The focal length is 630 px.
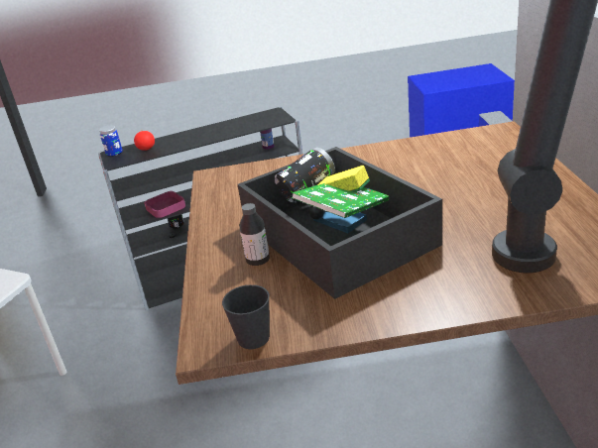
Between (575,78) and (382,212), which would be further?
(382,212)

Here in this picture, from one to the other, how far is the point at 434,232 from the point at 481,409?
0.944 meters

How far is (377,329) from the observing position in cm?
120.3

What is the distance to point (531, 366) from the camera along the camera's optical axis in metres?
2.160

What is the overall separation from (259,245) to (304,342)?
0.978 feet

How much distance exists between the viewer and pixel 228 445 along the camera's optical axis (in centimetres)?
206.0

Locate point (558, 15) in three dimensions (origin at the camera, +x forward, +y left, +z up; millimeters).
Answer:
(1064, -443, 356)

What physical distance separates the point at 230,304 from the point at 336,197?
14.16 inches

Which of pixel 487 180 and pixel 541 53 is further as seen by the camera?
pixel 487 180

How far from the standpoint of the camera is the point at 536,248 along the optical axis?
1296 millimetres

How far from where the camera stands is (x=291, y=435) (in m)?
2.064

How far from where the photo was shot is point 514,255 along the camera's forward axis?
1.297 meters

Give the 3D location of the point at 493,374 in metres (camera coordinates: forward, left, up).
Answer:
(2.189, -0.675, -0.522)

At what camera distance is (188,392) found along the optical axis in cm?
228.4

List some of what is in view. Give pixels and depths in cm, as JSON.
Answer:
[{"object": "bottle", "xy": [253, 236], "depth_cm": 139.8}, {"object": "cup", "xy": [250, 323], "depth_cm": 115.4}, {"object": "sponge", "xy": [348, 179], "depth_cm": 144.8}]

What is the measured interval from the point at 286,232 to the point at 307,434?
3.118 feet

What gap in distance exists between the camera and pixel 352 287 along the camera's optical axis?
4.311ft

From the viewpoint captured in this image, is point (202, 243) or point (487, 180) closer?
point (202, 243)
